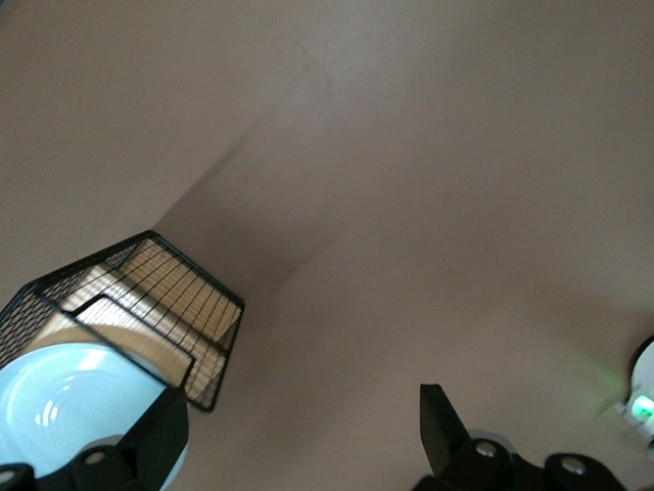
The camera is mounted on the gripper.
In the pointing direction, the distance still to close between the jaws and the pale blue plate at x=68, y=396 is 17cm.
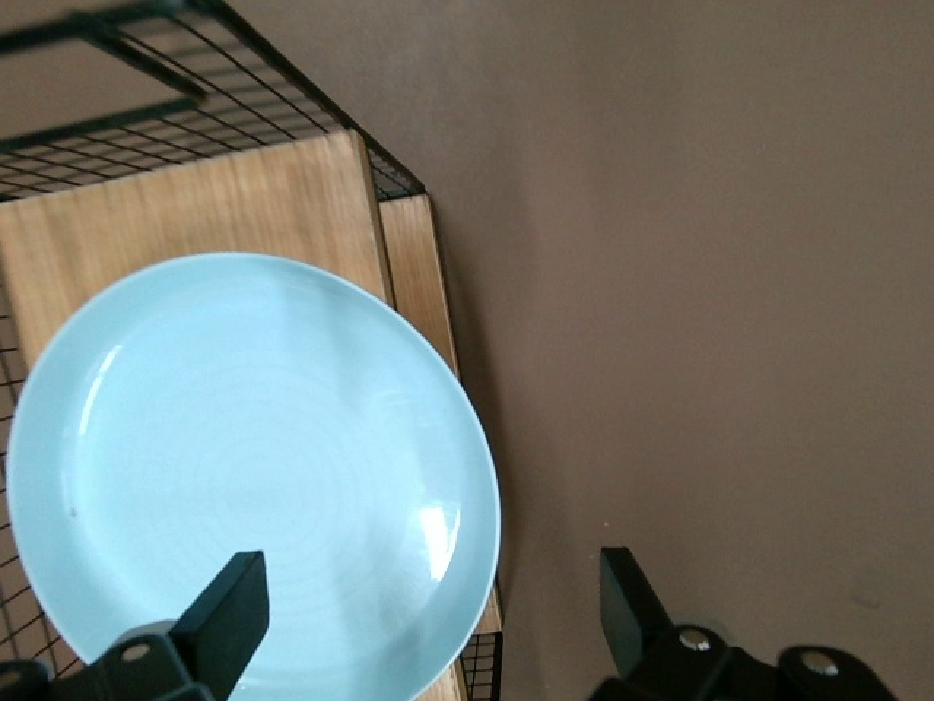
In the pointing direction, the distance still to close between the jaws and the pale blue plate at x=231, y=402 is 4cm.
